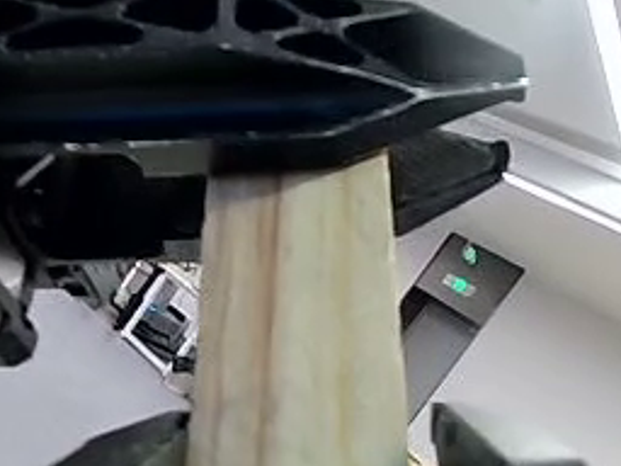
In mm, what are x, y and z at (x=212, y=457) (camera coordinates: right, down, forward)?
(-12, 27, 86)

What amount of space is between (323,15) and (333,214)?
37mm

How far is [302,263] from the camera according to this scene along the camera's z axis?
0.336 feet

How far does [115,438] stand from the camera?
87 millimetres

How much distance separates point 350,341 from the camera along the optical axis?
9.7 centimetres

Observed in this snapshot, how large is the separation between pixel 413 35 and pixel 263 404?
0.215ft

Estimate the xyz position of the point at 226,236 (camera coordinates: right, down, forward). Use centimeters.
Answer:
(-1.2, 0.1, 10.6)

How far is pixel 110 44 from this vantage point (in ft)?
0.380

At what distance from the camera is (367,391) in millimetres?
93

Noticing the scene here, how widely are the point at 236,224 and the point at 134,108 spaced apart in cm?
2.4

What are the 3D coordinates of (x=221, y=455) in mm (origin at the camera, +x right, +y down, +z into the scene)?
(-11, 27, 86)

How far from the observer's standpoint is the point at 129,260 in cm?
15.9

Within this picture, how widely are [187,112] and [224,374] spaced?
0.132ft

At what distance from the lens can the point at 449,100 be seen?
11.7 cm

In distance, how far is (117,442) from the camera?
0.278ft

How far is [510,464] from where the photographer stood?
0.237 feet
